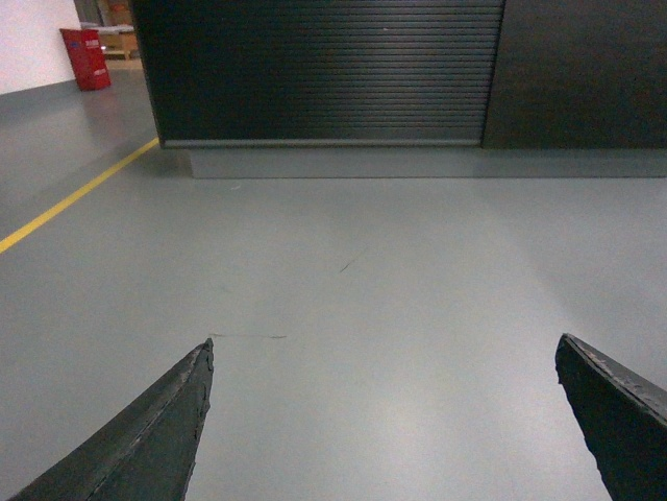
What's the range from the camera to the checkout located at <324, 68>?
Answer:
Looks like 158.7 centimetres.
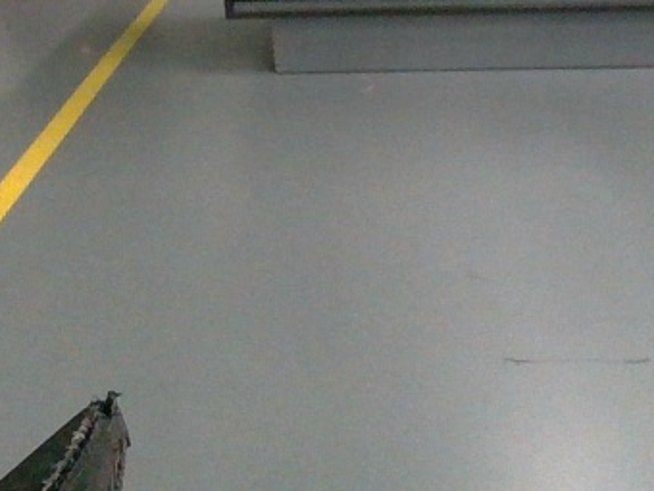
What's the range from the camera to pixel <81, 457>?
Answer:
Looks like 8.8 centimetres.
